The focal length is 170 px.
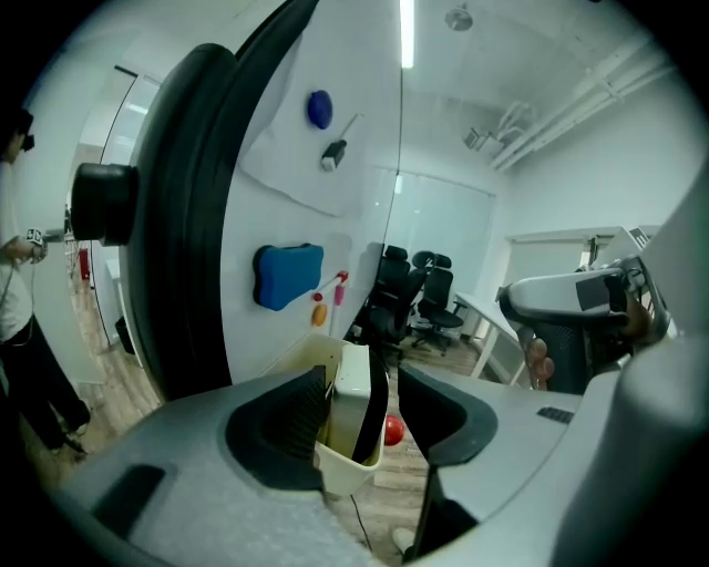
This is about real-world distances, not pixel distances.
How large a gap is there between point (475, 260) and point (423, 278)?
1510 mm

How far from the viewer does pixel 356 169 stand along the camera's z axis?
0.207 m

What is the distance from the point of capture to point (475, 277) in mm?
2270

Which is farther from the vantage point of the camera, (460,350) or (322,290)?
(460,350)

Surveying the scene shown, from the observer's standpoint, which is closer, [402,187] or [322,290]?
[322,290]

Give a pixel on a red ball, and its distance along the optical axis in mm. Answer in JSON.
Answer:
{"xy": [393, 431], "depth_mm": 131}

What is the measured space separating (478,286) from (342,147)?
9.266 feet

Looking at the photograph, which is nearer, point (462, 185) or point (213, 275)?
point (213, 275)

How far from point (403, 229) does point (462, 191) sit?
109.3 cm

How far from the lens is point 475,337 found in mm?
2367

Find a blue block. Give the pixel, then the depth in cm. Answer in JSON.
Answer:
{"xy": [289, 274], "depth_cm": 10.9}

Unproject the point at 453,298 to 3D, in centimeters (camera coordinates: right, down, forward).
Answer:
(143.9, 22.8, 237.9)

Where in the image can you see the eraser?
(355,413)

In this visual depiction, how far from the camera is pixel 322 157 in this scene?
0.392 ft

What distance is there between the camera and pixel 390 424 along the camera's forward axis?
0.136 meters

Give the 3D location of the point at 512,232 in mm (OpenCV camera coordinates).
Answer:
(2295, -780, 1954)

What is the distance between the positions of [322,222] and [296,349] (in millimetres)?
135

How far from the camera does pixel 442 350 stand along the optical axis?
2.180 metres

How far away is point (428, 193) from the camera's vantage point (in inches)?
86.30

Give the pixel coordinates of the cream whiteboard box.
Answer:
[346,471]

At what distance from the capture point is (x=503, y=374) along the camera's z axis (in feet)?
5.508
